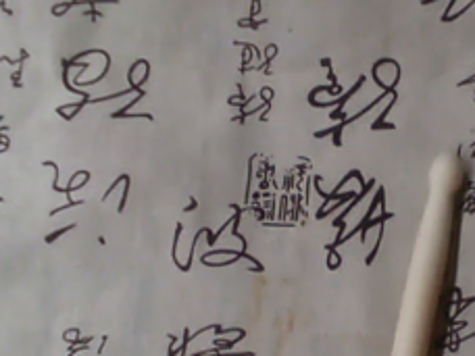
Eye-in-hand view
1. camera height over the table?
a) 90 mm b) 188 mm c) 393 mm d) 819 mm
c
